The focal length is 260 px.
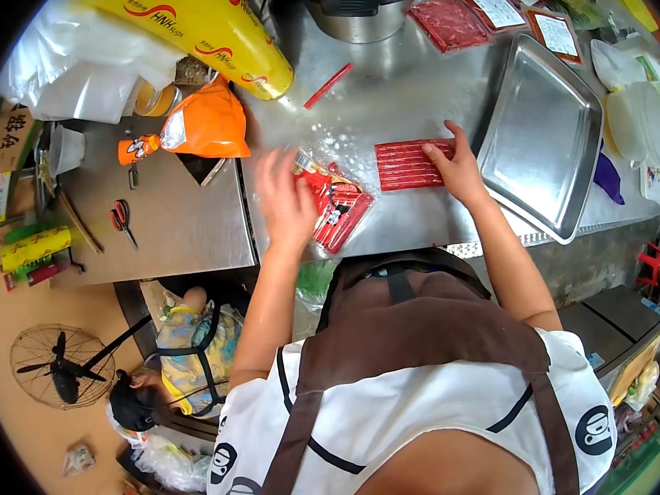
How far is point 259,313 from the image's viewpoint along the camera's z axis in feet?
1.15

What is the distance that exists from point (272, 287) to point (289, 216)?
10.3 cm

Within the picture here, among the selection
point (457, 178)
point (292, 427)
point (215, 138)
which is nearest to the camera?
point (292, 427)

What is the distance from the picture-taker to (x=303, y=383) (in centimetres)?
21.0

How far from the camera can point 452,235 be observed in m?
0.53

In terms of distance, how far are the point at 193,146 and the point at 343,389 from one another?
0.43 meters

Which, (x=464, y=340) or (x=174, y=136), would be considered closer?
(x=464, y=340)

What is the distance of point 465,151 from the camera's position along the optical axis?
322 millimetres

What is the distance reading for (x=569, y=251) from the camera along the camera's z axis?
1178mm

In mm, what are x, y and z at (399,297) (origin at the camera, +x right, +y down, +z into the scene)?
(93, 68, 331)

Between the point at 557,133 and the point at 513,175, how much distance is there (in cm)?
17.6

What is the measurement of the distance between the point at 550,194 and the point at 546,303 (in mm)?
275

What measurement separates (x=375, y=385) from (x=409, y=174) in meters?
0.32

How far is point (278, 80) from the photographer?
1.224 ft

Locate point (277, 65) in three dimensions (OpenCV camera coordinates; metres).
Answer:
(-0.094, -0.301, 0.339)

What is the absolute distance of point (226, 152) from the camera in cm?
38.9

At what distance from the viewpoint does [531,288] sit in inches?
10.61

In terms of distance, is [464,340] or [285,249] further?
[285,249]

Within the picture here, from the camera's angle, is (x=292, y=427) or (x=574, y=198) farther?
(x=574, y=198)

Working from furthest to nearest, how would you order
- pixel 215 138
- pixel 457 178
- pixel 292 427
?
pixel 215 138 > pixel 457 178 > pixel 292 427

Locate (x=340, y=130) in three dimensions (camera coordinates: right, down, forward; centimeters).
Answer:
(1.6, -20.5, 41.2)

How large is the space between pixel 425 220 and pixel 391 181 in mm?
100

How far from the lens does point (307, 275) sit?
1028 mm
